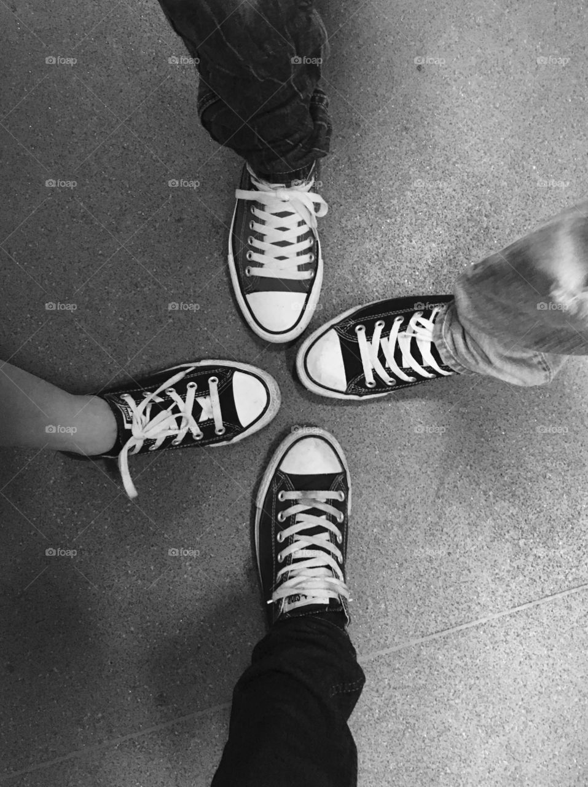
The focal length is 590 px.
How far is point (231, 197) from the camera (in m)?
0.672
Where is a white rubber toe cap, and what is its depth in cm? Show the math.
Location: (311, 458)
Edges: (281, 460), (338, 458)
Size in pixels = sqrt((338 - 281)**2 + (460 - 458)**2) = 57 px
Physical size ~ 6.3 cm
Depth = focal length * physical size / size in pixels = 590 * 6.3 / 57 = 65.2 cm
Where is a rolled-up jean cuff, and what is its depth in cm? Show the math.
Location: (314, 101)
Edges: (196, 100), (325, 150)
Size in pixels = sqrt((325 - 196)**2 + (150 - 100)**2) = 138 px
Physical size ~ 12.5 cm
Depth = focal length * physical size / size in pixels = 590 * 12.5 / 138 = 53.4 cm
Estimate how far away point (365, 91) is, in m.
0.675
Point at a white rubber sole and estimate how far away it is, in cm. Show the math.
Location: (280, 458)
Edges: (256, 559), (329, 433)
Size in pixels = sqrt((329 - 256)**2 + (559 - 433)**2) = 146 px
Physical size ~ 16.2 cm
Depth = focal length * physical size / size in pixels = 590 * 16.2 / 146 = 65.5 cm
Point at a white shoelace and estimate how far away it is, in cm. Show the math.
Location: (168, 420)
Edges: (118, 460), (218, 379)
Size in pixels = sqrt((218 - 118)**2 + (460 - 379)**2) = 129 px
Physical size ~ 13.7 cm
Depth = focal length * physical size / size in pixels = 590 * 13.7 / 129 = 62.7 cm
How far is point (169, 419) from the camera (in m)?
0.638
